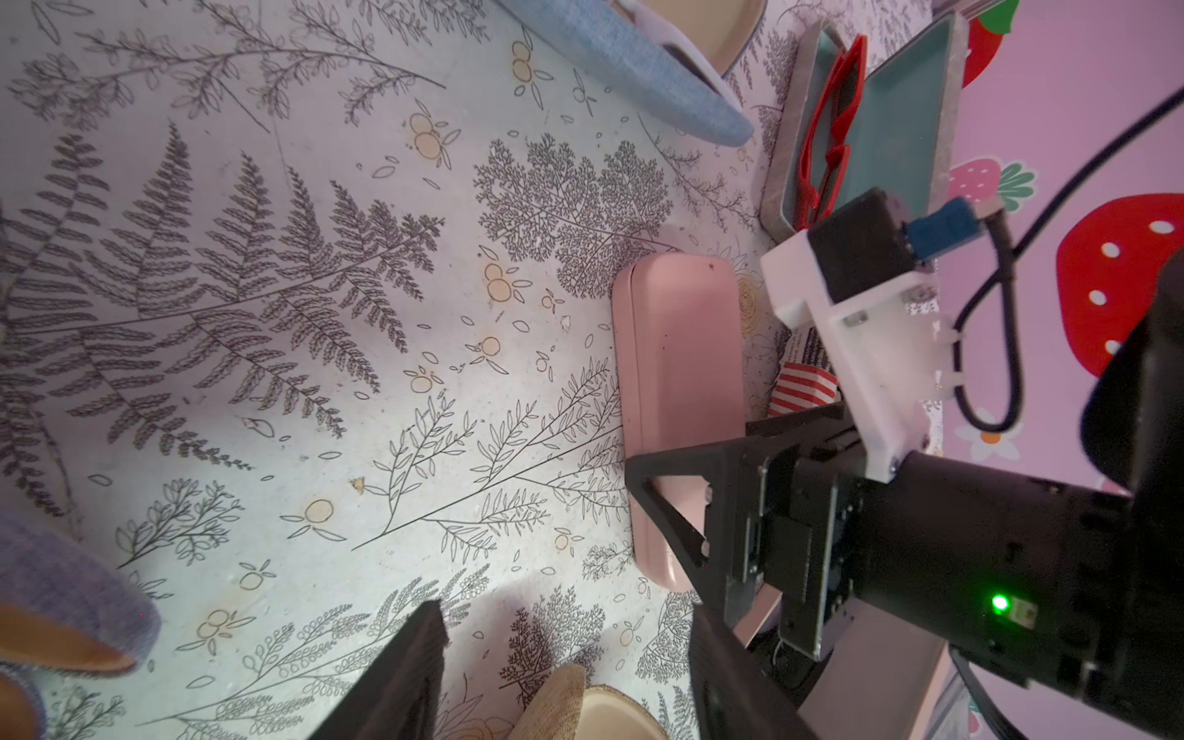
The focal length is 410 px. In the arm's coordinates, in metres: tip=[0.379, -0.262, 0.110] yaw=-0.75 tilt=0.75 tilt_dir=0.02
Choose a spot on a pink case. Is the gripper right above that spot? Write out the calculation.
Pink case: at (679, 383)
Going straight down, the gripper lands at: (450, 514)
Error right in the picture ≈ 0.104 m
Error up in the picture ≈ 0.052 m
Picture right, in the arm's axes = (cos(yaw), sin(yaw)) = (cos(-0.75), sin(-0.75)) = (0.732, -0.682)
Picture up, in the arm's axes = (-sin(yaw), cos(yaw)) = (0.682, 0.732)
Move = error right × picture right + error up × picture up = 0.104 × (0.732, -0.682) + 0.052 × (0.682, 0.732) = (0.112, -0.033) m
New position = tip + move = (0.379, -0.262) + (0.112, -0.033) = (0.491, -0.295) m
Length of the move = √(0.112² + (-0.033)²) = 0.117 m
Lined up (within 0.02 m)? 0.117 ≥ 0.02, so no
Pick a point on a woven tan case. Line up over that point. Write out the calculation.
Woven tan case: at (578, 698)
Going straight down, the gripper lands at: (450, 514)
Error right in the picture ≈ 0.038 m
Error up in the picture ≈ -0.063 m
Picture right, in the arm's axes = (cos(yaw), sin(yaw)) = (cos(-0.75), sin(-0.75)) = (0.732, -0.682)
Picture up, in the arm's axes = (-sin(yaw), cos(yaw)) = (0.682, 0.732)
Move = error right × picture right + error up × picture up = 0.038 × (0.732, -0.682) + (-0.063) × (0.682, 0.732) = (-0.015, -0.072) m
New position = tip + move = (0.379, -0.262) + (-0.015, -0.072) = (0.364, -0.334) m
Length of the move = √((-0.015)² + (-0.072)²) = 0.074 m
Lined up before the move (within 0.02 m)? 0.074 ≥ 0.02, so no
